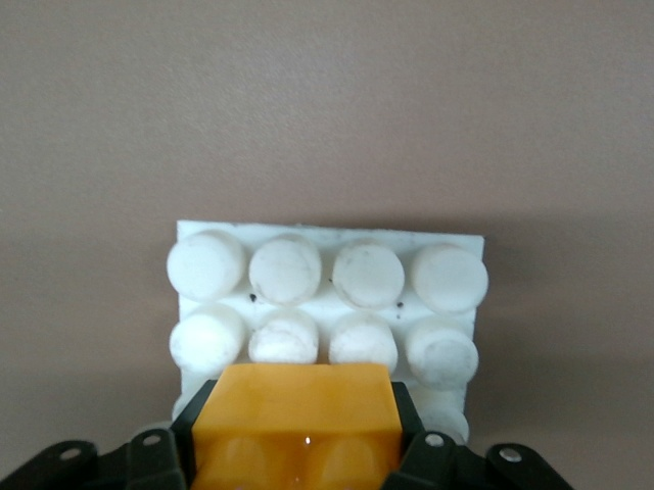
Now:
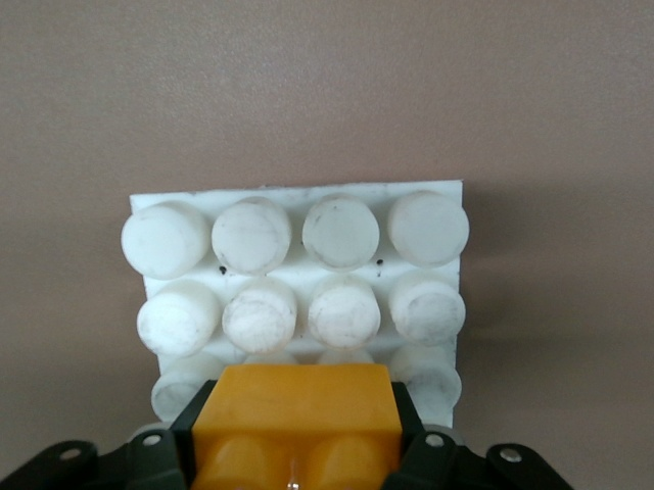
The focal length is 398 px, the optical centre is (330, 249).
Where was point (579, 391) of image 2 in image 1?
[622, 462]
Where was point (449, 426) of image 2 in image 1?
hidden
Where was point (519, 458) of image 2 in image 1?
on the gripper
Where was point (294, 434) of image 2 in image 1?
moved
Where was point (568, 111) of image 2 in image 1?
[611, 198]
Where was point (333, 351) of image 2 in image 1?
hidden
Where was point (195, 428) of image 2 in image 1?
on the gripper
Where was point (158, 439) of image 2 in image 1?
on the gripper
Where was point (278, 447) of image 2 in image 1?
moved
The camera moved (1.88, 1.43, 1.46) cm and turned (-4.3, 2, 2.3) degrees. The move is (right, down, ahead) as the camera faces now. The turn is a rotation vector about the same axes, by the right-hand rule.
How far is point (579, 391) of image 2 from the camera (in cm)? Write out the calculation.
Match in image 1: (622, 462)
Lens distortion: small
Without the rotation = (622, 462) rotated by (4.3, -2, -2.3) degrees = (599, 410)
Disparity in x = 599 - 579 = 20 px
Pixels from centre = 599 - 330 = 269 px
Depth = (focal length * move right - pixels from centre * move ahead) / disparity = (398 * 1.88 - 269 * 1.46) / 20 = (748.24 - 392.74) / 20 = 355.5 / 20 = 17.8 cm
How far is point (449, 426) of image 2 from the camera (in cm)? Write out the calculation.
Match in image 1: hidden, so can't triangulate
Depth ~ 15.1 cm
